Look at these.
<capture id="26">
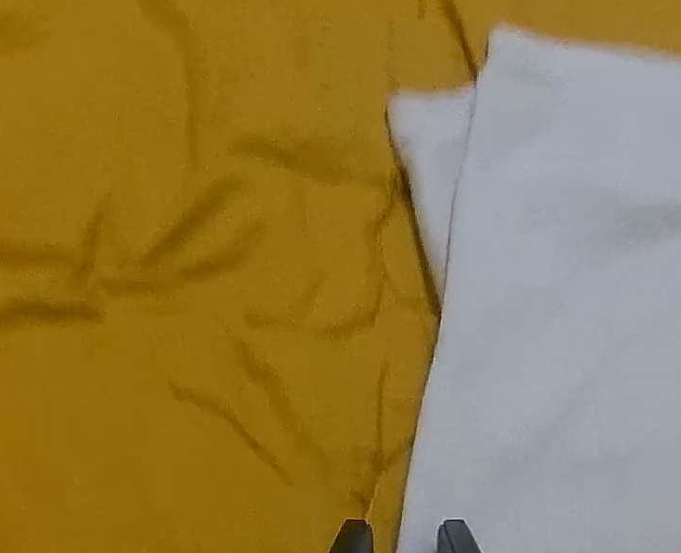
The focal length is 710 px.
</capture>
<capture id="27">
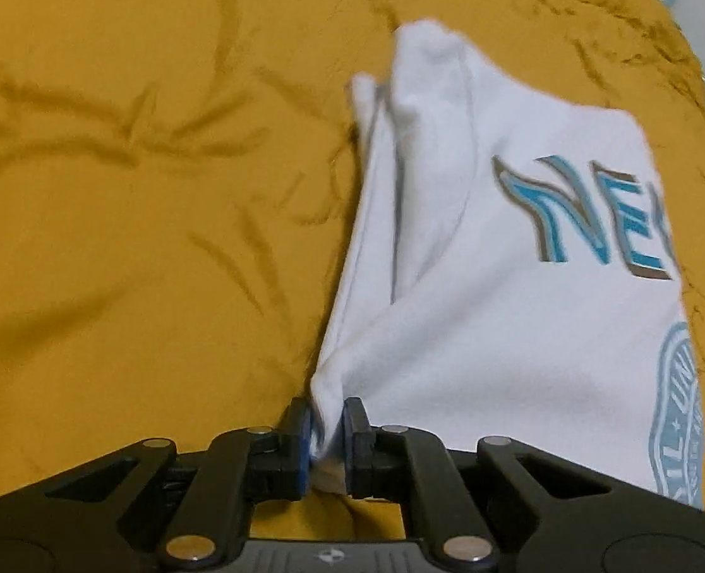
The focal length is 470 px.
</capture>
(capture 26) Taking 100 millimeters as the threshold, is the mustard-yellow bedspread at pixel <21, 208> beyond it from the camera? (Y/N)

Y

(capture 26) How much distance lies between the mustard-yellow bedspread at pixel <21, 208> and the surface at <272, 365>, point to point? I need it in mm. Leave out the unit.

123

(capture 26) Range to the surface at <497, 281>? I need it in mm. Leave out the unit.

224

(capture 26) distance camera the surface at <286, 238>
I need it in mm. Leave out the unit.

244

